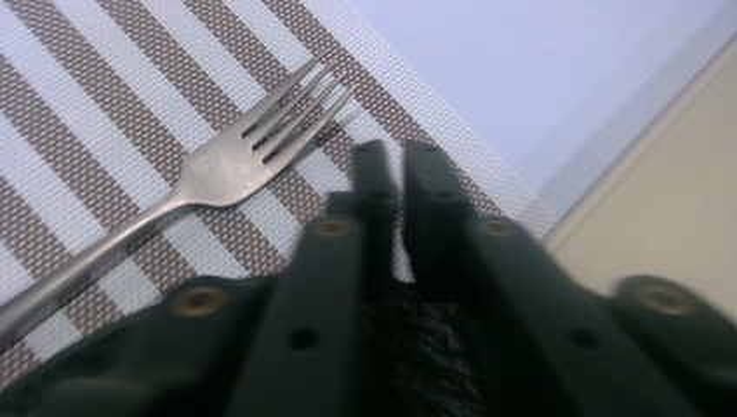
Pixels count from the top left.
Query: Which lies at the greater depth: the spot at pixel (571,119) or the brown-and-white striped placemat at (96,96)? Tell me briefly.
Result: The spot at pixel (571,119), by depth.
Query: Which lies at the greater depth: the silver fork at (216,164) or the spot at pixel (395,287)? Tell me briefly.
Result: The silver fork at (216,164), by depth.
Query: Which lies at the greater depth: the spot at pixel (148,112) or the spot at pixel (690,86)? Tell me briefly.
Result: The spot at pixel (690,86), by depth.
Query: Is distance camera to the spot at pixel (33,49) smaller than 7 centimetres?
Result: no
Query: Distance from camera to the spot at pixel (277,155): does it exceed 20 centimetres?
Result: no
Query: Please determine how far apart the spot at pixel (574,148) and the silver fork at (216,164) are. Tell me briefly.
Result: Just about 13.3 centimetres.
